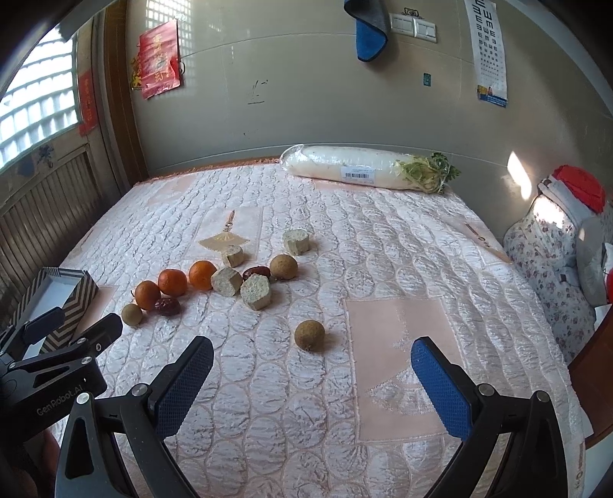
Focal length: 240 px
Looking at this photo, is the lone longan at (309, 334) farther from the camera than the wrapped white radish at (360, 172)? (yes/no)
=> No.
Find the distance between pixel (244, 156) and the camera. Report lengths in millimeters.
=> Depth: 718 millimeters.
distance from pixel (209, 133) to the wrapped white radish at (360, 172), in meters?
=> I get 0.583 meters.
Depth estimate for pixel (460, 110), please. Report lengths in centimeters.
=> Estimated at 57.3 centimeters.
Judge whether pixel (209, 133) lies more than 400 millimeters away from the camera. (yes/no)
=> Yes.
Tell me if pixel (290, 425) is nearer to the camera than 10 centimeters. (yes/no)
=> No.
